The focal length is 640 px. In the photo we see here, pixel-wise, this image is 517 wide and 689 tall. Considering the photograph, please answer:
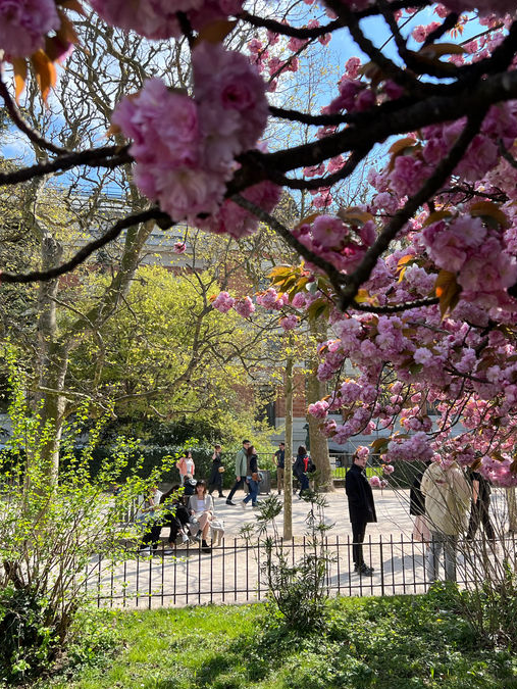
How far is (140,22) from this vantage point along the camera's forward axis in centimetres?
102

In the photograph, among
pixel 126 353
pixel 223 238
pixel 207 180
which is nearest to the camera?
pixel 207 180

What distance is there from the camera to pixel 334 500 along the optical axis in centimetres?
1708

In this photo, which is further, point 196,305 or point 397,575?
point 196,305

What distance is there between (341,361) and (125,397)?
4552mm

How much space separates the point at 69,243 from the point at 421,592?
754 centimetres

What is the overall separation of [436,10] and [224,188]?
3.95 meters

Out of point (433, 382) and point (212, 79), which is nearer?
point (212, 79)

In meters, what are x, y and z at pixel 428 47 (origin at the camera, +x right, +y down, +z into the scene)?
(0.40, -0.70, 1.52)

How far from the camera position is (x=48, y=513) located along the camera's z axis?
5.03 metres

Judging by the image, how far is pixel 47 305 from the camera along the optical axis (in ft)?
26.9

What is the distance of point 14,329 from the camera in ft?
31.4

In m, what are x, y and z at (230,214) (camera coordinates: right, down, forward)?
(-0.05, -0.25, 1.25)

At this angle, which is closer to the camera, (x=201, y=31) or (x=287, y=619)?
(x=201, y=31)

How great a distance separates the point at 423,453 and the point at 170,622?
359 centimetres

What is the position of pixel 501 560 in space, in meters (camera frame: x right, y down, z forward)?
(2.17, 1.94, 5.85)

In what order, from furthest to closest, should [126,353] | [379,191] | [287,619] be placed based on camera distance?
[126,353] > [287,619] > [379,191]

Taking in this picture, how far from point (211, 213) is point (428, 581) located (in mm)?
7221

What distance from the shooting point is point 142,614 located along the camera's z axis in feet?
21.8

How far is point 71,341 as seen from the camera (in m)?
8.35

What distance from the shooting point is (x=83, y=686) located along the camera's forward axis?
4.88 m

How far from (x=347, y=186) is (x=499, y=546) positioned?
307 inches

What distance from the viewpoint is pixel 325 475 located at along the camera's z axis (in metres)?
17.6
